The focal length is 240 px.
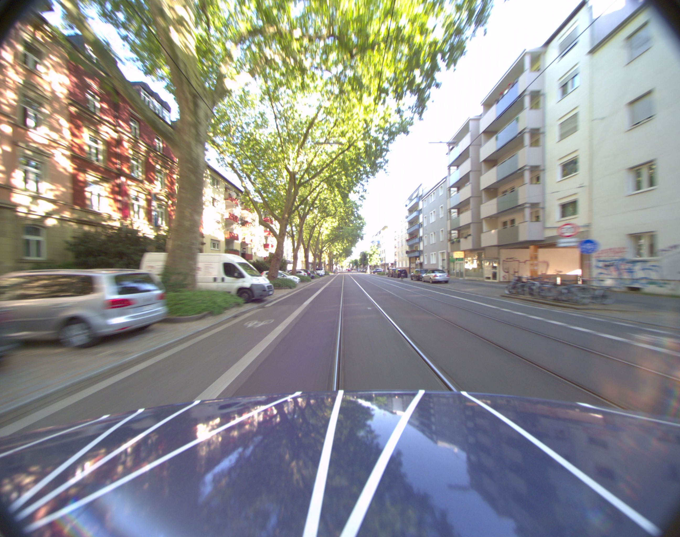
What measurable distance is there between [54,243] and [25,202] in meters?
2.43

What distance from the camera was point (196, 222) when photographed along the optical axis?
9.05 m

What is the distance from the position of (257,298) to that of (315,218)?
3207 centimetres

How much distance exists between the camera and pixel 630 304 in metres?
10.0

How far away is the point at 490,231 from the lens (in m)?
23.1

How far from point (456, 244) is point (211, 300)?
27.3 metres

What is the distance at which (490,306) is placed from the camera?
1038cm

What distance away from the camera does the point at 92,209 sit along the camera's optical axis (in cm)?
1785

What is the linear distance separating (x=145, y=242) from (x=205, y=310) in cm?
1253

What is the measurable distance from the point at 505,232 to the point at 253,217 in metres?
39.9

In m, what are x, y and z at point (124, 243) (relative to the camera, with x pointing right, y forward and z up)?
(-13.81, 15.20, 1.78)

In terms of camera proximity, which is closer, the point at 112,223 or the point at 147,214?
the point at 112,223

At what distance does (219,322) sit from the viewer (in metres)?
7.96

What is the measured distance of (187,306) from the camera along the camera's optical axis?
7.96m

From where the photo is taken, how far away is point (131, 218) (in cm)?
1892

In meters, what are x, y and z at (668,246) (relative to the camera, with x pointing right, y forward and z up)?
(14.96, 10.93, 1.12)

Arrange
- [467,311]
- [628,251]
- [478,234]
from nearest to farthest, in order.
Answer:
[467,311] < [628,251] < [478,234]

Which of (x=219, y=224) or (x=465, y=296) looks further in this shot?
(x=219, y=224)

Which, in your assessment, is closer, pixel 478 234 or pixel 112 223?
pixel 112 223

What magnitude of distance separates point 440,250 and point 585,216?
864 inches

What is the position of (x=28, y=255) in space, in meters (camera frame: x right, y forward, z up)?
(-17.63, 13.45, 0.87)

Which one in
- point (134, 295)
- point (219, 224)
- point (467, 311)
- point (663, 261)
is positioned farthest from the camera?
point (219, 224)

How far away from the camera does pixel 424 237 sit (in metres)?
43.9
